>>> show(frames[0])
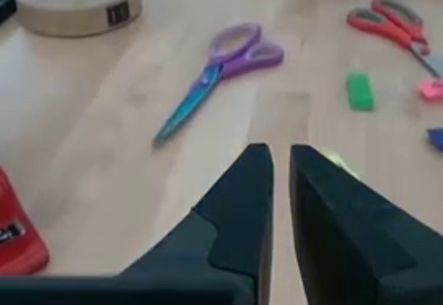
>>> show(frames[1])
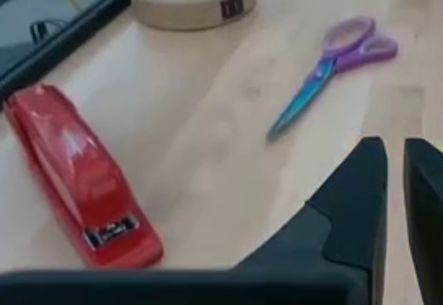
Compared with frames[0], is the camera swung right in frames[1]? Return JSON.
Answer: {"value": "no"}
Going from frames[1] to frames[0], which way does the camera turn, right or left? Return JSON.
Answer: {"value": "right"}
